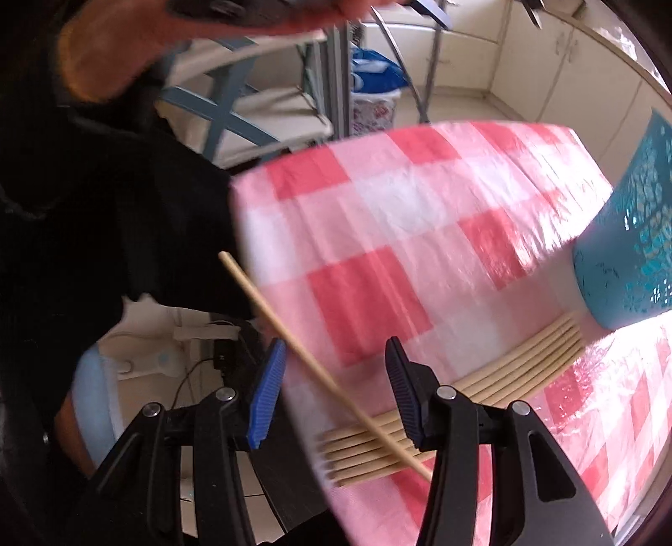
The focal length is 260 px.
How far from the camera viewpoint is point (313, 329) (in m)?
0.130

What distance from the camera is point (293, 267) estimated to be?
14.2 cm

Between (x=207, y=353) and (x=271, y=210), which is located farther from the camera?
(x=207, y=353)

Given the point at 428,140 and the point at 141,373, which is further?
the point at 141,373

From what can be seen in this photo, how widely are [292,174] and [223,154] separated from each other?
0.245m

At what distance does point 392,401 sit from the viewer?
11.6 cm

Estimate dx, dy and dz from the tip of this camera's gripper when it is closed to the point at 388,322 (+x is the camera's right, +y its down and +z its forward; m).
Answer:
(0.026, -0.015, 0.003)

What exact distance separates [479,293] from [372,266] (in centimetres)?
6.9

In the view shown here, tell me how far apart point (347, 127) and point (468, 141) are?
423mm

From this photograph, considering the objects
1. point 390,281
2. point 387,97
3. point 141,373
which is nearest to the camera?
point 390,281

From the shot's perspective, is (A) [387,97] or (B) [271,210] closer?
(B) [271,210]

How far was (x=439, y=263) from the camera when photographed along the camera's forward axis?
0.147 metres

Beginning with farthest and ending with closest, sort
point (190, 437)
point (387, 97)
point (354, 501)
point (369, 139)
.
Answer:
point (387, 97) > point (369, 139) > point (354, 501) > point (190, 437)

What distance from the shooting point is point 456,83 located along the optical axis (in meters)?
0.941

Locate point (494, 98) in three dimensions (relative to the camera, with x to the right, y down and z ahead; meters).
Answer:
(0.887, -1.031, 0.963)

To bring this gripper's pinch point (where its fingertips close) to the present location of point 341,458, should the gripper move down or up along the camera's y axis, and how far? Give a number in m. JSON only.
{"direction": "down", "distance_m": 0.049}

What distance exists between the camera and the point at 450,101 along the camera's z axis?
1001mm

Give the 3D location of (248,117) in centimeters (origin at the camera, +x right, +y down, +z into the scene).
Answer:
(-15.7, -29.3, 37.3)

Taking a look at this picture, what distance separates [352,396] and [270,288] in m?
0.071

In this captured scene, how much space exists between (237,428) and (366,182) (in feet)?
0.536

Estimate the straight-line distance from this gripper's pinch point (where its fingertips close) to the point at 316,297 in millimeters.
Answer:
31

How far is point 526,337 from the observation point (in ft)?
0.419

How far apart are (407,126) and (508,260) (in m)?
0.967

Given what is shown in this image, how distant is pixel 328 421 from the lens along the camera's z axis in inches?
4.39

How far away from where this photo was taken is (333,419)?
0.368 ft

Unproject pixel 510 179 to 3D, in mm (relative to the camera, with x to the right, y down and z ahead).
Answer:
(157, -92, 180)

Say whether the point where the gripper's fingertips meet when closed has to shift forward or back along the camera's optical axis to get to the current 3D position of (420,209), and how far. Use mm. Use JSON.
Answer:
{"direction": "forward", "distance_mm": 33}
